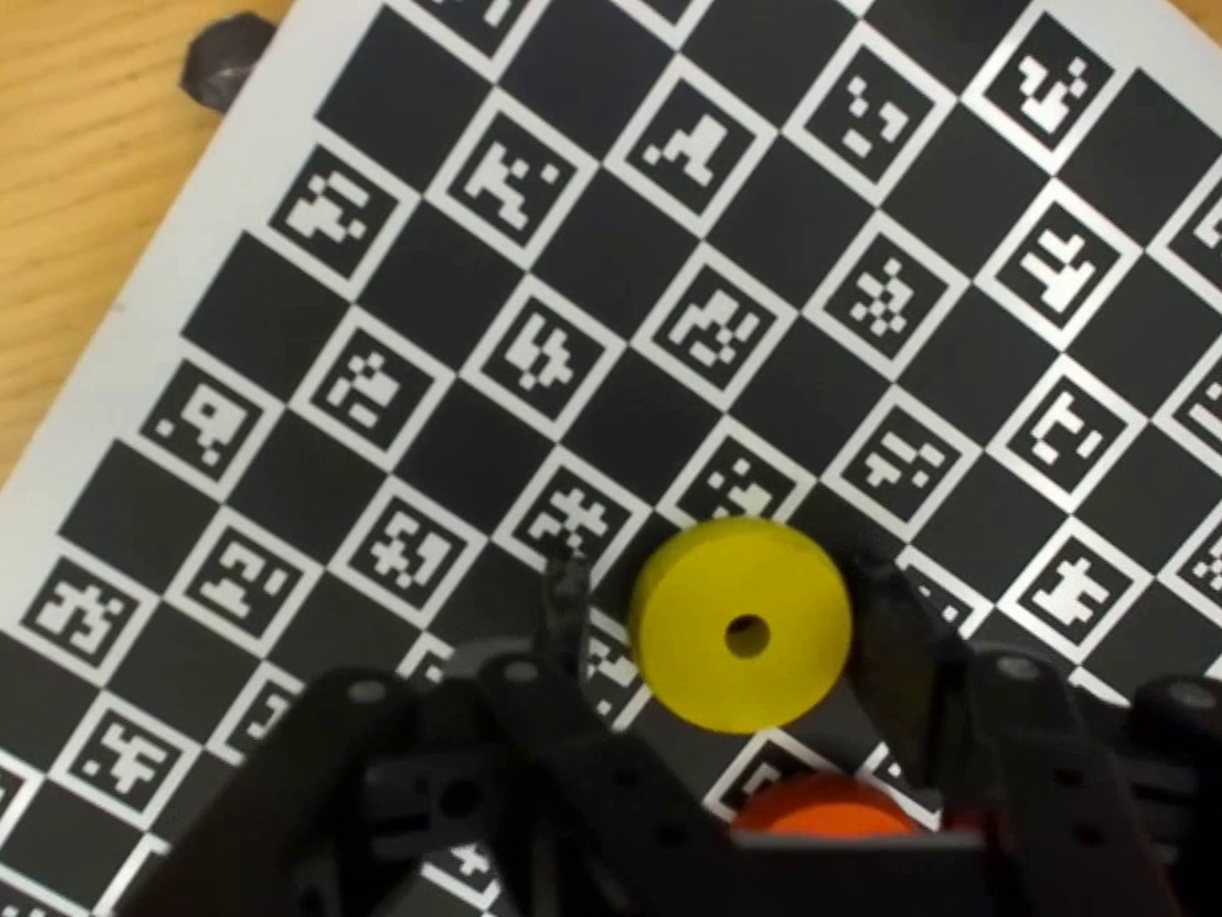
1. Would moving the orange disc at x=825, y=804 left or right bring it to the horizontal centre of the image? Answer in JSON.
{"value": "left"}
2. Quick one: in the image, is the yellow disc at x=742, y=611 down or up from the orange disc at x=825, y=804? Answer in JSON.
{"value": "up"}
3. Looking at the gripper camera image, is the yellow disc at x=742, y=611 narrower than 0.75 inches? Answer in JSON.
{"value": false}
